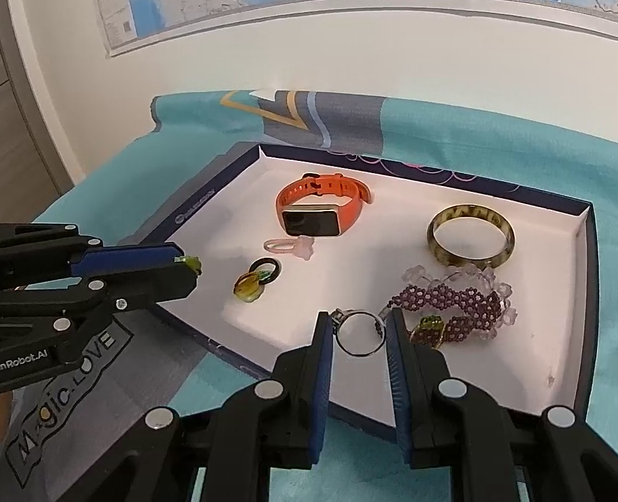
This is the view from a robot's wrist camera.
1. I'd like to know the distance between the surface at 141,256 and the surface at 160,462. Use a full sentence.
In the real scene, the surface at 141,256 and the surface at 160,462 are separated by 12.8 centimeters, point to point.
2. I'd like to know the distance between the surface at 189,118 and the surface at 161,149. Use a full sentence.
In the real scene, the surface at 189,118 and the surface at 161,149 are separated by 7.8 centimeters, point to point.
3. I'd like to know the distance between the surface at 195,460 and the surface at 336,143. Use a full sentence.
In the real scene, the surface at 195,460 and the surface at 336,143 are separated by 36.5 centimeters, point to point.
